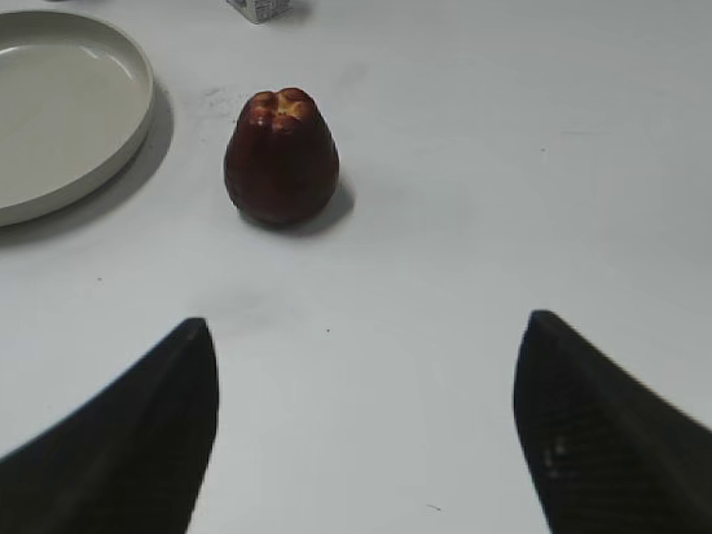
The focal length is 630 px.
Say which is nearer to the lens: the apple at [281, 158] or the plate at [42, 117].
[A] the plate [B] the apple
B
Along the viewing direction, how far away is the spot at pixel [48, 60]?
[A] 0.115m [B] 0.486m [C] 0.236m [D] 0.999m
B
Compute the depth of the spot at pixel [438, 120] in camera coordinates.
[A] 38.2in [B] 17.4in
B
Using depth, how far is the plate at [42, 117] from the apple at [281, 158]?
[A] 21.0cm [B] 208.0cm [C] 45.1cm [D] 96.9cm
A
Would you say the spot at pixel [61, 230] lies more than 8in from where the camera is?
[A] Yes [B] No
A
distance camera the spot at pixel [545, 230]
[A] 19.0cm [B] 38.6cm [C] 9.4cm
B
